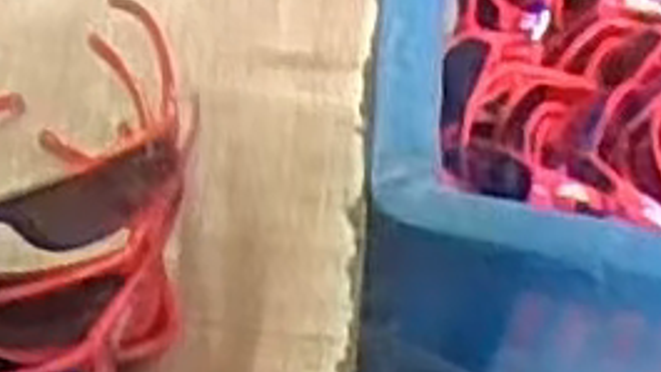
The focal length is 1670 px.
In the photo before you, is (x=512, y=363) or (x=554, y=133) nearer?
(x=512, y=363)

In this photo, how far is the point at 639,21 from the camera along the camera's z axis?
115.0 centimetres

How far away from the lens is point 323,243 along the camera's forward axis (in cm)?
61.4

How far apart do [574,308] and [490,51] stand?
0.467 metres

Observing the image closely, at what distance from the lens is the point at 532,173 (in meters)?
0.915

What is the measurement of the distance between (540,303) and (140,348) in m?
0.176

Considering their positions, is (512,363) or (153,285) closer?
(153,285)

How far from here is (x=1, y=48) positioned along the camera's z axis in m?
0.659

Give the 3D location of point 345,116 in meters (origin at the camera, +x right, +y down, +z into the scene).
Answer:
(0.006, -0.027, 0.657)

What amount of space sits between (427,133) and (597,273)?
86mm

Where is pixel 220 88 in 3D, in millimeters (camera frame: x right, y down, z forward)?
(-43, -38, 656)

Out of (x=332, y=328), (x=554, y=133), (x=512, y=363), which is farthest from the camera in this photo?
(x=554, y=133)

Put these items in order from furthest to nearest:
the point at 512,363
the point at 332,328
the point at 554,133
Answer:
the point at 554,133
the point at 512,363
the point at 332,328

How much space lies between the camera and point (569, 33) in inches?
45.28

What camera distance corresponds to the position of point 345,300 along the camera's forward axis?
0.598 metres

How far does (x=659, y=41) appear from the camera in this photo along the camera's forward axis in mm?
1126

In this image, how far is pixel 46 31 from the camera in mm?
668

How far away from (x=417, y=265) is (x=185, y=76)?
0.380 ft

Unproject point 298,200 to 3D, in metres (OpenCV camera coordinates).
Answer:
(-0.012, 0.006, 0.626)

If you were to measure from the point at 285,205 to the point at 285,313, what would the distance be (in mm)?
51

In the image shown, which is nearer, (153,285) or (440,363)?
(153,285)

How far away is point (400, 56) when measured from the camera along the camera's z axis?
69.0 cm

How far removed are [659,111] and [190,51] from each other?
0.426m
